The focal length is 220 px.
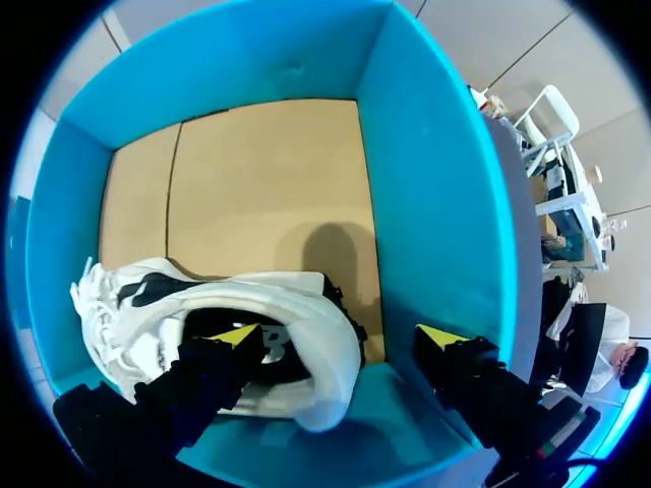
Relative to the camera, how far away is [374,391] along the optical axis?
0.136 m

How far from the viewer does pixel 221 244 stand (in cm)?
17.4

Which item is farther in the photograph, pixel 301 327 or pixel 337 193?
pixel 337 193

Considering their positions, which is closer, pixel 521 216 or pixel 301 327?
pixel 301 327

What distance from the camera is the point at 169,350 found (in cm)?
7.1

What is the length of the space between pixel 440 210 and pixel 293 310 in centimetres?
8.3

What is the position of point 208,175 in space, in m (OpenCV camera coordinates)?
(-0.131, -0.075, 0.175)

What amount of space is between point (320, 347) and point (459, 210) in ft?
0.266

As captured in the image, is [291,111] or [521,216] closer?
[291,111]

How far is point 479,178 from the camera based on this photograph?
0.068 metres

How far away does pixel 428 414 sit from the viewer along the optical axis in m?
0.095

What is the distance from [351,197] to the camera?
0.195m

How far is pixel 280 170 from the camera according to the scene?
0.186 metres

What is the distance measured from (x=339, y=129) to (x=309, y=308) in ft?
0.614

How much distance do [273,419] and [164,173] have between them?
24.9 cm

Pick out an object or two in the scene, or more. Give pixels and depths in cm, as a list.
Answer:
- brown cardboard floor (254, 172): 18.3 cm
- box (426, 183): 10.6 cm

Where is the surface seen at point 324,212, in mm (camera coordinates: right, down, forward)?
(-13, -33, 190)

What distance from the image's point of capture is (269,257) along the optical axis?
0.592ft
